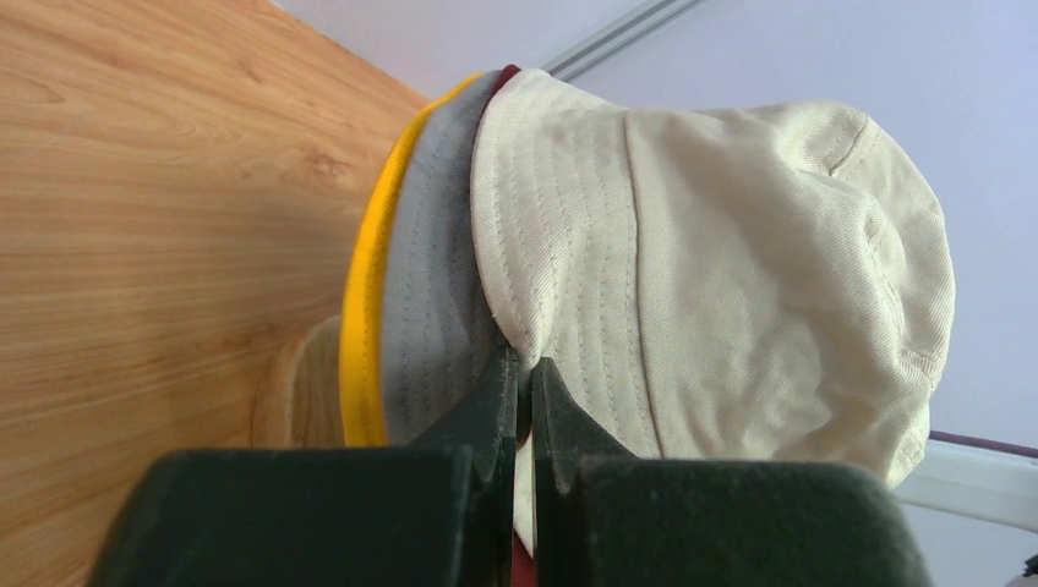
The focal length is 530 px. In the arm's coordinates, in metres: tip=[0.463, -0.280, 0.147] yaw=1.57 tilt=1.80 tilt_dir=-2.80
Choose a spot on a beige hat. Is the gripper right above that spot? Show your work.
Beige hat: at (733, 245)
Where the gripper would land: (525, 364)
Offset right in the picture ≈ 0.014 m
Offset up in the picture ≈ 0.028 m
Picture right, in the arm's axes = (cos(yaw), sin(yaw)) = (cos(1.57), sin(1.57)) = (0.001, 1.000)
Picture up, in the arm's axes = (-sin(yaw), cos(yaw)) = (-1.000, 0.001)
Move = offset right × picture right + offset up × picture up = 0.014 × (0.001, 1.000) + 0.028 × (-1.000, 0.001) = (-0.028, 0.014) m
Target = tip + move = (0.463, -0.280) + (-0.028, 0.014) = (0.435, -0.266) m
Length of the move = √((-0.028)² + 0.014²) = 0.031 m
Lined up (within 0.02 m)? 0.031 ≥ 0.02, so no
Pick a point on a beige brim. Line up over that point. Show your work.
Beige brim: at (529, 324)
Where the gripper would land: (525, 364)
Offset right in the picture ≈ -0.013 m
Offset up in the picture ≈ -0.006 m (as if seen from straight overhead; perspective puts the point's pixel above the landing spot)
Picture right, in the arm's axes = (cos(yaw), sin(yaw)) = (cos(1.57), sin(1.57)) = (0.001, 1.000)
Picture up, in the arm's axes = (-sin(yaw), cos(yaw)) = (-1.000, 0.001)
Move = offset right × picture right + offset up × picture up = -0.013 × (0.001, 1.000) + (-0.006) × (-1.000, 0.001) = (0.006, -0.013) m
Target = tip + move = (0.463, -0.280) + (0.006, -0.013) = (0.469, -0.293) m
Length of the move = √(0.006² + (-0.013)²) = 0.014 m
Lined up already (within 0.02 m)? 0.014 < 0.02, so yes
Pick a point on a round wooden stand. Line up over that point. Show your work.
Round wooden stand: at (294, 391)
Where the gripper would land: (525, 364)
Offset right in the picture ≈ -0.006 m
Offset up in the picture ≈ 0.073 m (as if seen from straight overhead; perspective puts the point's pixel below the landing spot)
Picture right, in the arm's axes = (cos(yaw), sin(yaw)) = (cos(1.57), sin(1.57)) = (0.001, 1.000)
Picture up, in the arm's axes = (-sin(yaw), cos(yaw)) = (-1.000, 0.001)
Move = offset right × picture right + offset up × picture up = -0.006 × (0.001, 1.000) + 0.073 × (-1.000, 0.001) = (-0.073, -0.006) m
Target = tip + move = (0.463, -0.280) + (-0.073, -0.006) = (0.390, -0.286) m
Length of the move = √((-0.073)² + (-0.006)²) = 0.073 m
Lined up already (within 0.02 m)? 0.073 ≥ 0.02, so no
